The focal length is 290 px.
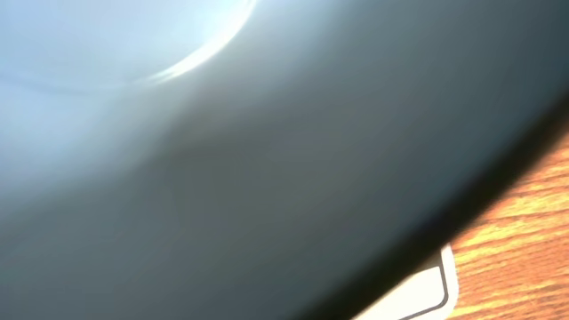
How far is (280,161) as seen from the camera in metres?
0.124

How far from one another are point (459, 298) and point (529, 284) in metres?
0.034

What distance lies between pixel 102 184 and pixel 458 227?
0.149 m

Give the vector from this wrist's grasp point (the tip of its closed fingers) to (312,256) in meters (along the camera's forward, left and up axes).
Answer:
(0.031, -0.013, -0.008)

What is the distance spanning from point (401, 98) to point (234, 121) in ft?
0.247

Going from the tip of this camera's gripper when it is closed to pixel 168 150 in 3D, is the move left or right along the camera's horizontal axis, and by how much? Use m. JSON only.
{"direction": "left", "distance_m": 0.047}

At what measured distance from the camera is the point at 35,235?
4.33 inches

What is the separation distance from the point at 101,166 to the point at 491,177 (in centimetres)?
17.0

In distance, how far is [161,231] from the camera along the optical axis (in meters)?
0.117

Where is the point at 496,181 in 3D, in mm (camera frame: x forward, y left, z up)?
(131, -97, -10)

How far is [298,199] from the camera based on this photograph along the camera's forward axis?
0.126m

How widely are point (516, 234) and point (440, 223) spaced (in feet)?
0.103

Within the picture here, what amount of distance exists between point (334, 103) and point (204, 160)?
2.39 inches

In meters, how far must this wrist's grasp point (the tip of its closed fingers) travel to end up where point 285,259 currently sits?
0.032

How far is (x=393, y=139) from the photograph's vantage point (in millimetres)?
130

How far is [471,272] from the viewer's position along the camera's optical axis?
0.405 ft

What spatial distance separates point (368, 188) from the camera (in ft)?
0.425

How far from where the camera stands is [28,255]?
11.0cm

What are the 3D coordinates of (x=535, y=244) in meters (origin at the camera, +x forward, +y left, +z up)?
(0.127, -0.111, -0.037)

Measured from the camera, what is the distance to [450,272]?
0.105 m

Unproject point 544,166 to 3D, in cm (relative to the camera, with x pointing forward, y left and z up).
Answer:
(12.7, -11.5, -0.3)

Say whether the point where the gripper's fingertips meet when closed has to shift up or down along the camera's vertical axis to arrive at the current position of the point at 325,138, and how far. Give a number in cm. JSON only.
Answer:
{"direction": "up", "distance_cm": 4.4}
